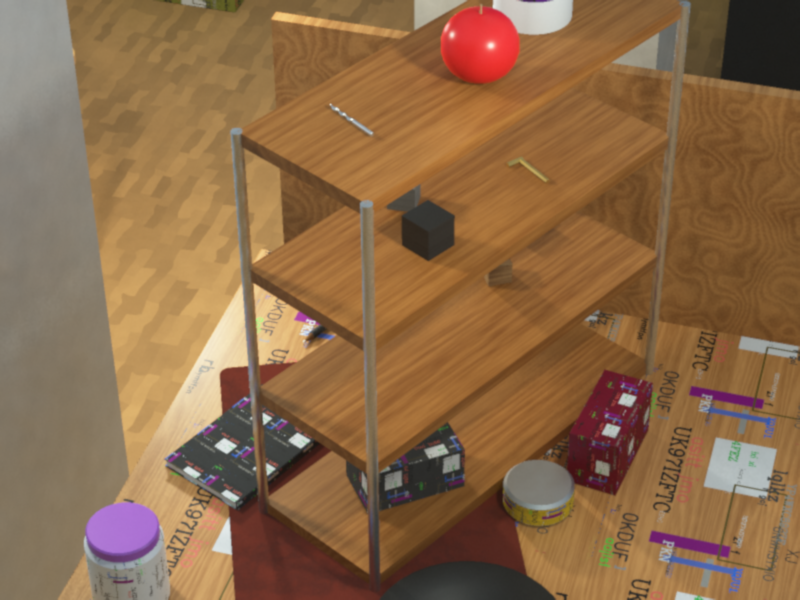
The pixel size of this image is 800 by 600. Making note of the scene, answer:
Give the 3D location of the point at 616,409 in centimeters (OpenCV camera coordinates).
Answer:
(26.2, 13.3, 233.6)

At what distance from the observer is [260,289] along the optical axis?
8.692ft

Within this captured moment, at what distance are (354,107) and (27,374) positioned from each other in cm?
86.0

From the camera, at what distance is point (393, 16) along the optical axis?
4430 millimetres

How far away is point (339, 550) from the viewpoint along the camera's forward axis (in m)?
2.25

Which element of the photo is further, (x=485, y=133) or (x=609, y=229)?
(x=609, y=229)

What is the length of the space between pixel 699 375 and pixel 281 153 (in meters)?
0.80

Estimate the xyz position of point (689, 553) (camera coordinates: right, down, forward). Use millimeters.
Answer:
(339, 297, 2262)

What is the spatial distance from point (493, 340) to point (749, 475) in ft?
1.22

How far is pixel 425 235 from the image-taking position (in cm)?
207.3

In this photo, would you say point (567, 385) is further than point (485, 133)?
Yes

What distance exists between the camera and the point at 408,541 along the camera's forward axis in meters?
2.25

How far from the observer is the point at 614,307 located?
9.021ft

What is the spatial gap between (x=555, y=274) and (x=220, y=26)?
2.21 m

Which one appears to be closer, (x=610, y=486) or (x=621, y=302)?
(x=610, y=486)

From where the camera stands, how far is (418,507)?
2.30 m

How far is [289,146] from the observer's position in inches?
76.82
